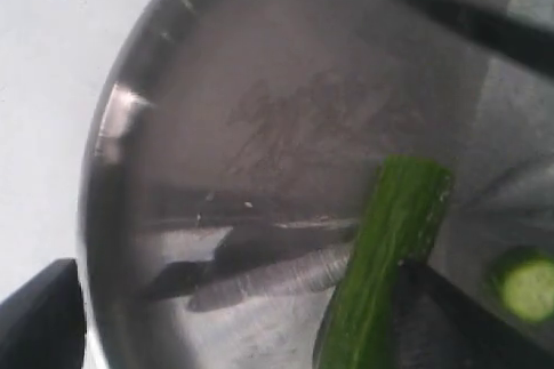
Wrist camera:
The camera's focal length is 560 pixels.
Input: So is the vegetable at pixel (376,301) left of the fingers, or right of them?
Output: right
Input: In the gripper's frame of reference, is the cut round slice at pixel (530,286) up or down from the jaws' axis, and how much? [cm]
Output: down 4.3 cm
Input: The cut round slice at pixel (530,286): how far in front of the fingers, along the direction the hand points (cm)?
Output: about 6.8 cm
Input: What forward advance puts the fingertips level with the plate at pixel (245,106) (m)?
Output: about 0.101 m
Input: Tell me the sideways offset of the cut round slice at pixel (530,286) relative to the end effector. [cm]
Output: right 10.3 cm
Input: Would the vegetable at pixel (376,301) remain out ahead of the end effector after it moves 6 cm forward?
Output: nope
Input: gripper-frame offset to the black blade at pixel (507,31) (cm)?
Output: right 10.1 cm, up 3.9 cm, forward 11.2 cm
